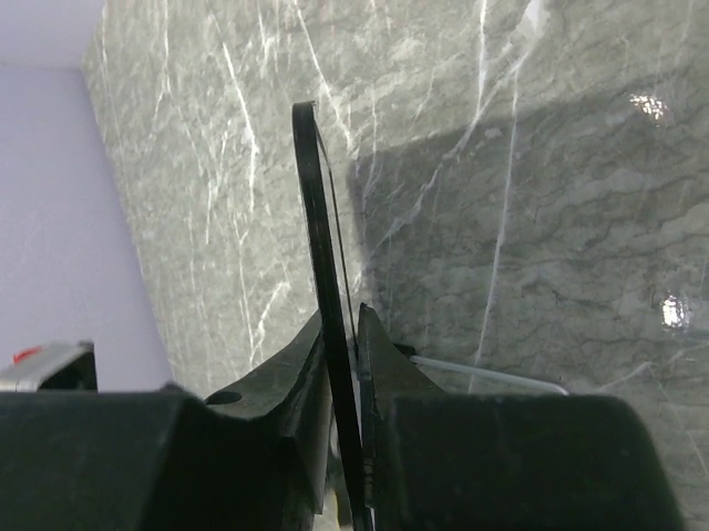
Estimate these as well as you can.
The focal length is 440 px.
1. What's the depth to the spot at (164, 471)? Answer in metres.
Roughly 0.030 metres.
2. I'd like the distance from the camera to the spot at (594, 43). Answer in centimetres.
Roughly 18.3 centimetres.
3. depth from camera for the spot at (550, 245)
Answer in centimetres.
Roughly 22.0 centimetres.
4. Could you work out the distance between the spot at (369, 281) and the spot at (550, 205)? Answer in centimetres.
Roughly 14.8 centimetres.
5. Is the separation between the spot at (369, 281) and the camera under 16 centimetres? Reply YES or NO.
NO.
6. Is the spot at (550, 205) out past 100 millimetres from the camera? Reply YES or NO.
YES.
